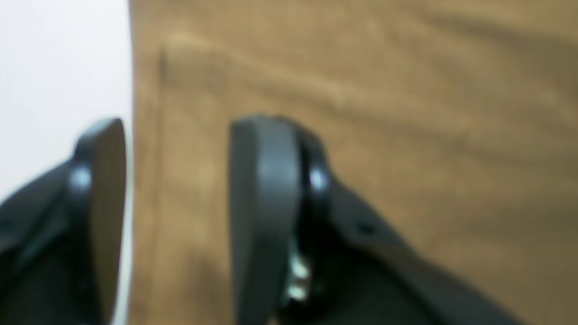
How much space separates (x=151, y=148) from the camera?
0.18 metres

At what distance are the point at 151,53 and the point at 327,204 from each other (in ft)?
0.37

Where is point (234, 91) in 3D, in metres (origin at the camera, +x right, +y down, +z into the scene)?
(-0.020, -0.025, 0.183)

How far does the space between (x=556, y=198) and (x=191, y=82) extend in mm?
131

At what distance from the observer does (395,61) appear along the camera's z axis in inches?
7.39

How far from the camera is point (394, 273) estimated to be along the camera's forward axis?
0.255 ft

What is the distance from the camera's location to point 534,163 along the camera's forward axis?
19.2 cm

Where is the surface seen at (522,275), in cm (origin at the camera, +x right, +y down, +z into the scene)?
(7.8, 3.9, 19.3)

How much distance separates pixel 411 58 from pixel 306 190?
11.0cm

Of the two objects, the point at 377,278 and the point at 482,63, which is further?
the point at 482,63

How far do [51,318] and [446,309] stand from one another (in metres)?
0.07

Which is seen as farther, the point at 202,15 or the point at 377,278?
the point at 202,15

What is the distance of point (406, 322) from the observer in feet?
0.24

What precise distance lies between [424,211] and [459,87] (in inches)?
1.74

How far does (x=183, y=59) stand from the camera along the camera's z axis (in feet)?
0.59

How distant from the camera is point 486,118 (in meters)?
0.19

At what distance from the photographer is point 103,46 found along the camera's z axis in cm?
17.9

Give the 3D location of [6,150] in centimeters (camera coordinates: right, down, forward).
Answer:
(-10.7, -0.5, 17.7)

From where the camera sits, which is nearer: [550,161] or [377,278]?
[377,278]

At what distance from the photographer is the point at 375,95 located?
187mm

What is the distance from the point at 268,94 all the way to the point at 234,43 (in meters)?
0.02
